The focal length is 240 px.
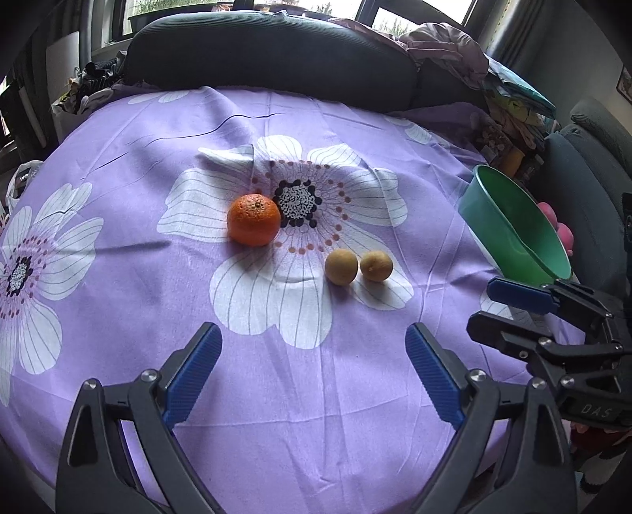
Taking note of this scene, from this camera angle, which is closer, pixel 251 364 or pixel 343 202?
pixel 251 364

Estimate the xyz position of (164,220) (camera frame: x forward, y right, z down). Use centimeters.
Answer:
(15.1, -11.2, -2.8)

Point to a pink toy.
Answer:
(561, 225)

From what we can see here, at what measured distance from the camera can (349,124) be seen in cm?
38.0

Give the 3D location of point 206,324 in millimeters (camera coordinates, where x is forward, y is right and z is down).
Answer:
(104, -53, 31)

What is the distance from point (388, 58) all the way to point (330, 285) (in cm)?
59.7

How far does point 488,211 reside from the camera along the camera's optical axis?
21.0 centimetres

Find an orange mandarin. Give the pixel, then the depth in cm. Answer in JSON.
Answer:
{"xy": [254, 220], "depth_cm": 16.7}

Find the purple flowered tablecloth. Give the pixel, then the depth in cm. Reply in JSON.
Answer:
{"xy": [130, 166], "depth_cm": 19.9}

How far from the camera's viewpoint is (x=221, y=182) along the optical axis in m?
0.198

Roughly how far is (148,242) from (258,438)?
0.466ft

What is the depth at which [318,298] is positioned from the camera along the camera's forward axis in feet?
0.585

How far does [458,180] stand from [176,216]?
0.403 metres

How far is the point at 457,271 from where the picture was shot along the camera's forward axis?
0.211m

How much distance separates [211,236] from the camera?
16.8 centimetres

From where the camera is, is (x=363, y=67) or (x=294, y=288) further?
(x=363, y=67)

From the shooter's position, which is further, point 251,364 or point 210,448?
point 251,364

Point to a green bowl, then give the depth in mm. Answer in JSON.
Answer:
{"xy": [514, 237], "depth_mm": 182}

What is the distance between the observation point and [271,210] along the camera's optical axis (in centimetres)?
17.6

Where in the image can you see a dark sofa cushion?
(273, 51)

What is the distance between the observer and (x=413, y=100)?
51.1cm

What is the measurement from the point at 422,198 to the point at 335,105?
31.7 cm
